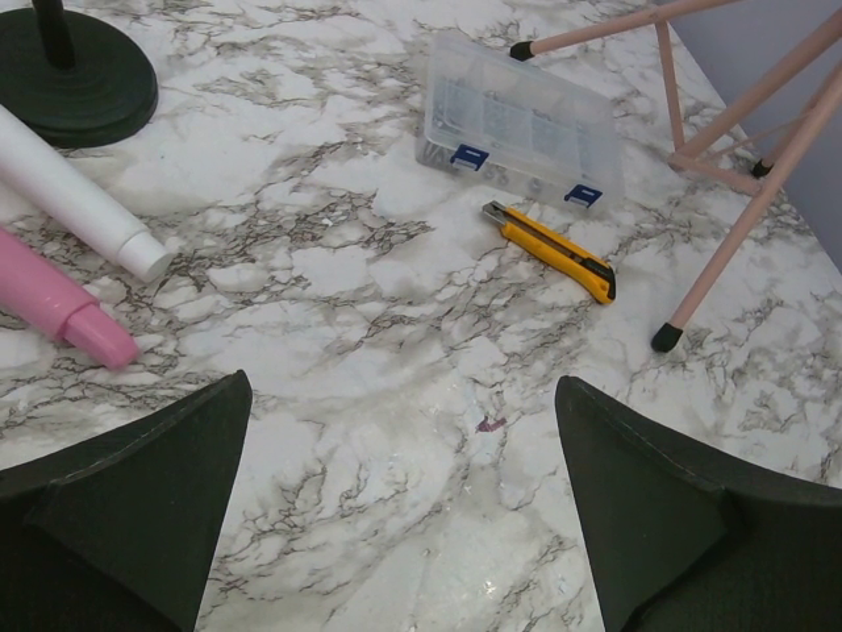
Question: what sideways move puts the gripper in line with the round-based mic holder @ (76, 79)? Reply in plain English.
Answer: Should be 23.3 cm to the left.

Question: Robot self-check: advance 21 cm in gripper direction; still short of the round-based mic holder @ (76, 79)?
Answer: Yes.

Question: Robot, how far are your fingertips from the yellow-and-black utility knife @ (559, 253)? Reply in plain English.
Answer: 34.7 cm from the fingertips.

